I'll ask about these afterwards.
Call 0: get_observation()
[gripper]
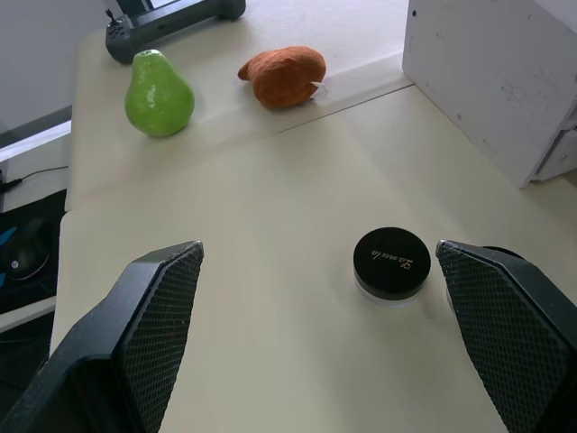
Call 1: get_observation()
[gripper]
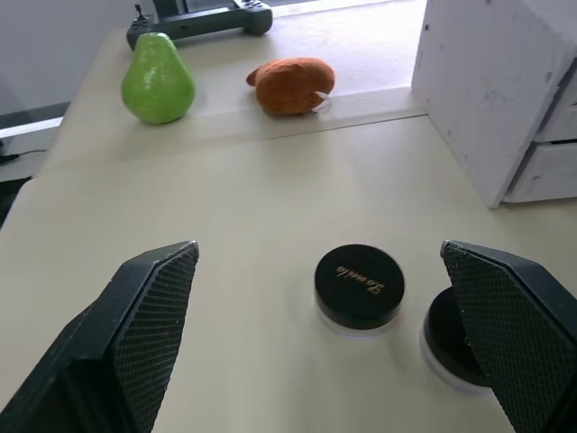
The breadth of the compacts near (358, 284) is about 5 cm.
